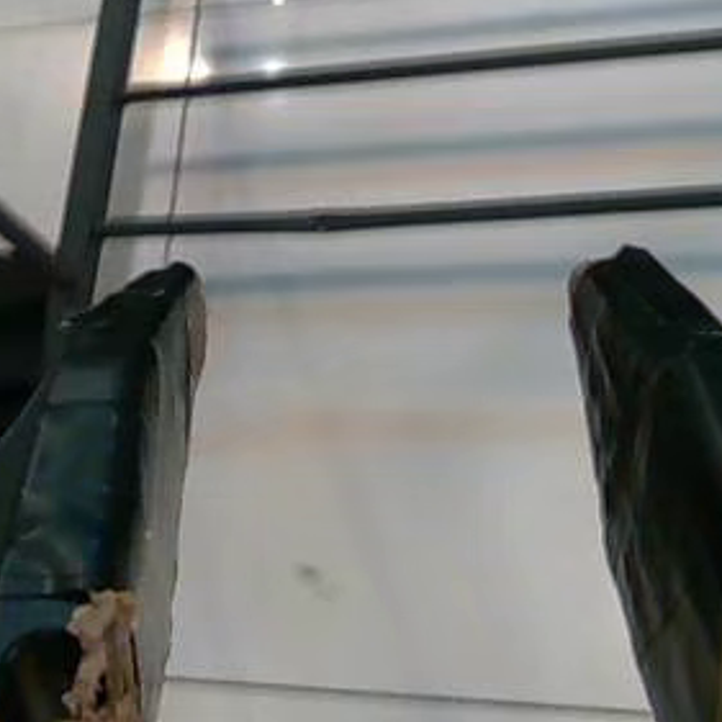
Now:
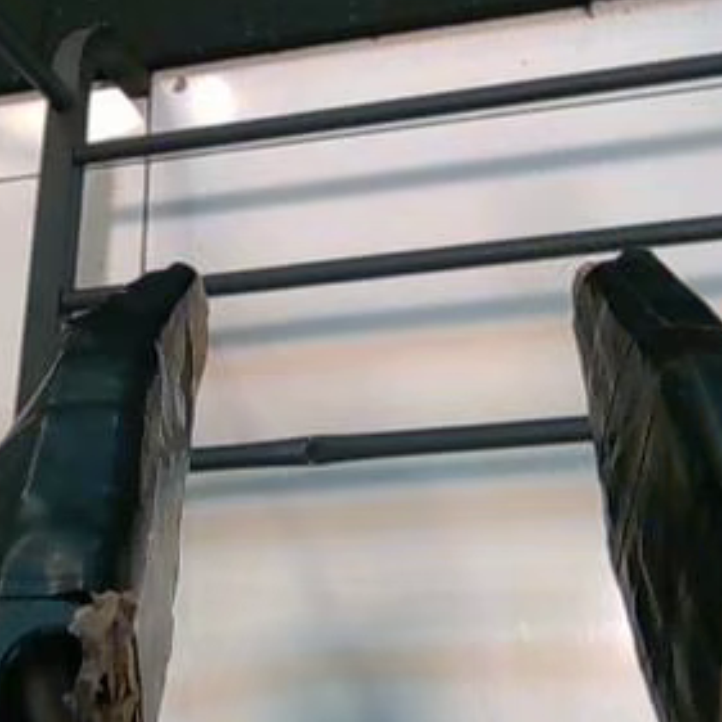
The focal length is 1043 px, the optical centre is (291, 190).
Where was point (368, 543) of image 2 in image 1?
[365, 328]
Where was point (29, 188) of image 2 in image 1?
[92, 30]
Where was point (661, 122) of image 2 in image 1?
out of view
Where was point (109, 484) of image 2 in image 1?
on the gripper
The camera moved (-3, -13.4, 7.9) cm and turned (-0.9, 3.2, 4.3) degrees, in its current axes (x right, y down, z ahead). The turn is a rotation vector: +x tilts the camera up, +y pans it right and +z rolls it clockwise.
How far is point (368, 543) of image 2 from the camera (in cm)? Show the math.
Match in image 1: (365, 328)
Lens distortion: small
Without the rotation = (365, 328) rotated by (0.9, -3.2, -4.3) degrees = (316, 307)
Parallax in y = 307 - 543 = -236 px
Pixels from centre = 307 - 190 = 117 px
Depth = (focal length * move down - pixels from centre * move ahead) / parallax = (1043 * (-13.4) - 117 * 7.9) / (-236) = (-13976.2 - 924.3) / (-236) = -14900.5 / (-236) = 63.1 cm
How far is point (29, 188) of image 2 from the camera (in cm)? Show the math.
Match in image 1: (92, 30)
Lens distortion: small
Without the rotation = (92, 30) rotated by (0.9, -3.2, -4.3) degrees = (18, 29)
Parallax in y = 29 - 188 = -159 px
Pixels from centre = 29 - 190 = -161 px
Depth = (focal length * move down - pixels from centre * move ahead) / parallax = (1043 * (-13.4) - (-161) * 7.9) / (-159) = (-13976.2 - (-1271.9)) / (-159) = -12704.3 / (-159) = 79.9 cm
